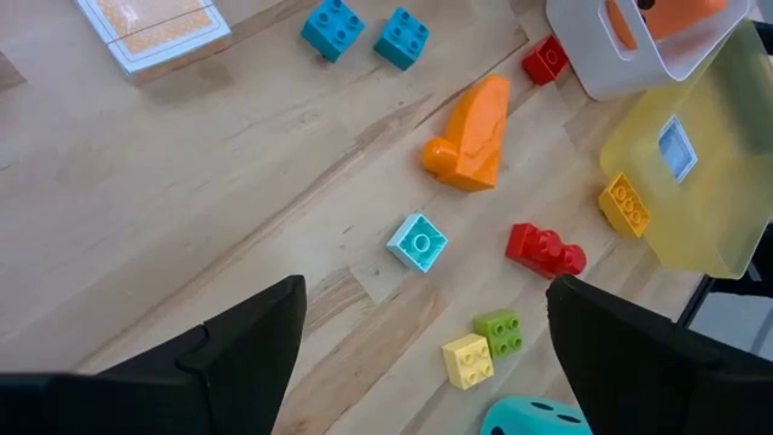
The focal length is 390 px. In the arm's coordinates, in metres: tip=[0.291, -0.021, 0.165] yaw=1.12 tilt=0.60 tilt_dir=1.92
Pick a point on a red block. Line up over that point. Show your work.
Red block: at (538, 249)
Going straight down, the gripper lands at: (294, 265)
Offset right in the image ≈ 0.197 m
Offset up in the image ≈ 0.010 m
Image right, in the arm's axes = (cos(yaw), sin(yaw)) = (cos(1.12), sin(1.12)) = (0.436, 0.900)
Image up, in the arm's axes = (-sin(yaw), cos(yaw)) = (-0.900, 0.436)
Move = offset right × image right + offset up × image up = 0.197 × (0.436, 0.900) + 0.010 × (-0.900, 0.436) = (0.077, 0.182) m
Goal = tip + move = (0.291, -0.021) + (0.077, 0.182) = (0.368, 0.161) m
Length of the move = √(0.077² + 0.182²) = 0.198 m
Lined up before moving (within 0.02 m)? 0.198 ≥ 0.02, so no
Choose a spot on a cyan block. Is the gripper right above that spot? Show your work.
Cyan block: at (417, 243)
Going straight down, the gripper lands at: (294, 265)
Offset right in the image ≈ 0.089 m
Offset up in the image ≈ 0.015 m
Image right, in the arm's axes = (cos(yaw), sin(yaw)) = (cos(1.12), sin(1.12)) = (0.436, 0.900)
Image up, in the arm's axes = (-sin(yaw), cos(yaw)) = (-0.900, 0.436)
Move = offset right × image right + offset up × image up = 0.089 × (0.436, 0.900) + 0.015 × (-0.900, 0.436) = (0.025, 0.087) m
Goal = tip + move = (0.291, -0.021) + (0.025, 0.087) = (0.316, 0.066) m
Length of the move = √(0.025² + 0.087²) = 0.091 m
Lined up (within 0.02 m)? 0.091 ≥ 0.02, so no
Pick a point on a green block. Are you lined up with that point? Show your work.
Green block: at (498, 325)
Going straight down, the gripper lands at: (294, 265)
Offset right in the image ≈ 0.158 m
Offset up in the image ≈ -0.051 m
Image right, in the arm's axes = (cos(yaw), sin(yaw)) = (cos(1.12), sin(1.12)) = (0.436, 0.900)
Image up, in the arm's axes = (-sin(yaw), cos(yaw)) = (-0.900, 0.436)
Move = offset right × image right + offset up × image up = 0.158 × (0.436, 0.900) + (-0.051) × (-0.900, 0.436) = (0.115, 0.120) m
Goal = tip + move = (0.291, -0.021) + (0.115, 0.120) = (0.406, 0.099) m
Length of the move = √(0.115² + 0.120²) = 0.166 m
Lined up (within 0.02 m)? 0.166 ≥ 0.02, so no
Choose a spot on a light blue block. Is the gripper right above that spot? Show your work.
Light blue block: at (404, 38)
Going straight down, the gripper lands at: (294, 265)
Offset right in the image ≈ 0.076 m
Offset up in the image ≈ 0.173 m
Image right, in the arm's axes = (cos(yaw), sin(yaw)) = (cos(1.12), sin(1.12)) = (0.436, 0.900)
Image up, in the arm's axes = (-sin(yaw), cos(yaw)) = (-0.900, 0.436)
Move = offset right × image right + offset up × image up = 0.076 × (0.436, 0.900) + 0.173 × (-0.900, 0.436) = (-0.123, 0.144) m
Goal = tip + move = (0.291, -0.021) + (-0.123, 0.144) = (0.168, 0.123) m
Length of the move = √((-0.123)² + 0.144²) = 0.189 m
Lined up (within 0.02 m)? 0.189 ≥ 0.02, so no
